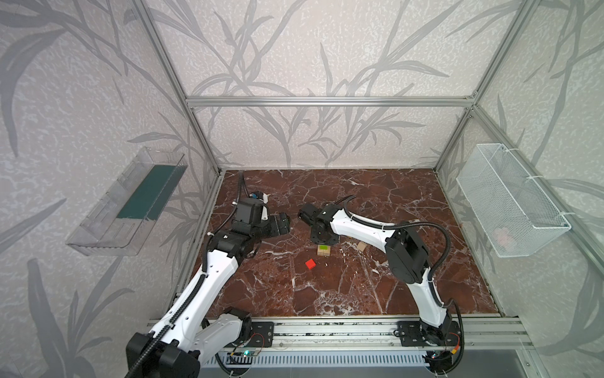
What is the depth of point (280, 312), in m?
0.800
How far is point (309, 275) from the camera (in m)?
0.881
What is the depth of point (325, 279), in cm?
87.1
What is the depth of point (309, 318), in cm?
79.3
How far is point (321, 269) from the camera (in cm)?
90.0
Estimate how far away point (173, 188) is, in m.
0.739
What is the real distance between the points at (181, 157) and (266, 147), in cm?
46.9
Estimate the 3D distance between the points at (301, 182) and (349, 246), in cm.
41.4
